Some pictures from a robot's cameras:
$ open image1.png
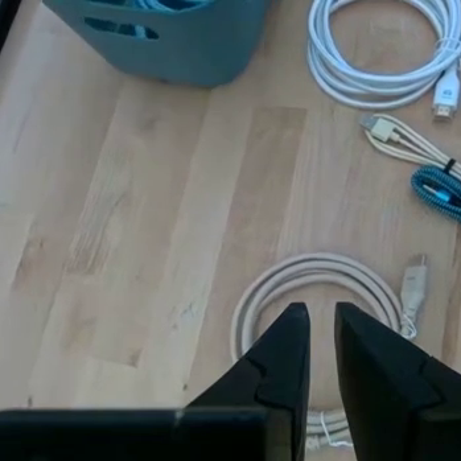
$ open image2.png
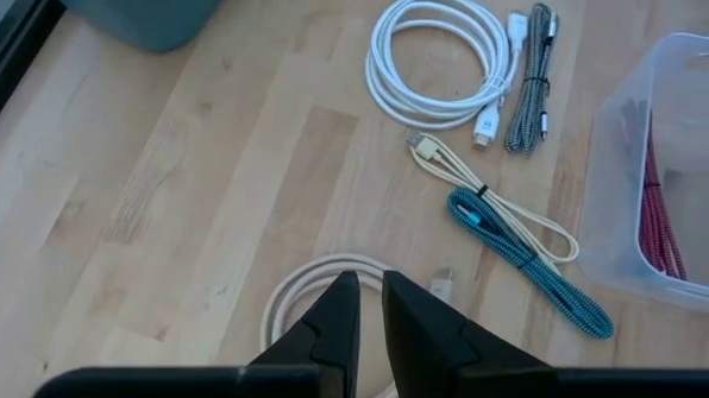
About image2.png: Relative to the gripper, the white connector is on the right.
